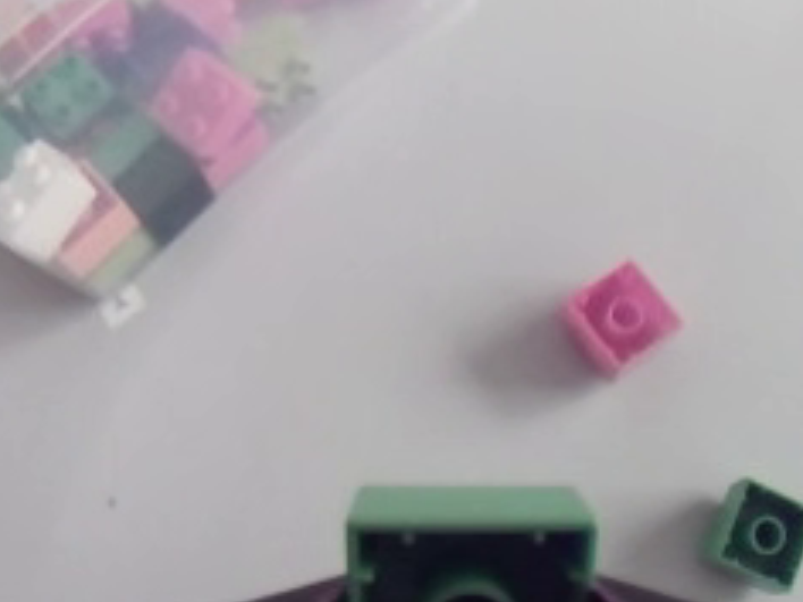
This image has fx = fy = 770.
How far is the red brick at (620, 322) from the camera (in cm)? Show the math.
True size ~ 3.1 cm
Edges: (591, 283), (642, 351)
Apparent size = sqrt((642 - 591)**2 + (351 - 283)**2) = 85 px
Distance from the camera = focal length * true size / apparent size = 770 * 3.1 / 85 = 28.1 cm
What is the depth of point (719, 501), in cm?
27.6
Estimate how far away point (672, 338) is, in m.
0.293
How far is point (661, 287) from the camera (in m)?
0.299
